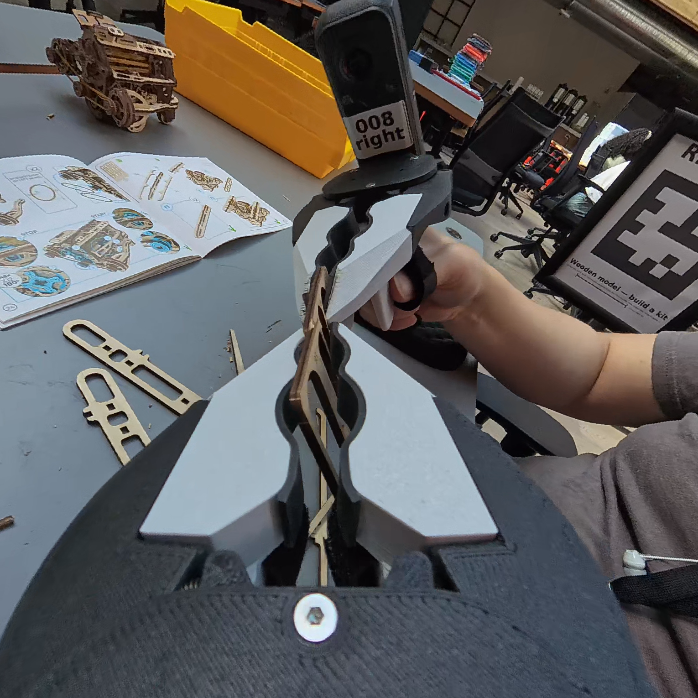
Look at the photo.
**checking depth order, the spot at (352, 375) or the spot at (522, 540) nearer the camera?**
The spot at (522, 540)

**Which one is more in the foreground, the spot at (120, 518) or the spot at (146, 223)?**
The spot at (120, 518)

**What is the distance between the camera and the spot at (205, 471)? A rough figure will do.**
Roughly 3 inches

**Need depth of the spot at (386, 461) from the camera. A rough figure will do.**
Roughly 3 inches

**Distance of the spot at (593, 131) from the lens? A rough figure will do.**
Roughly 119 inches

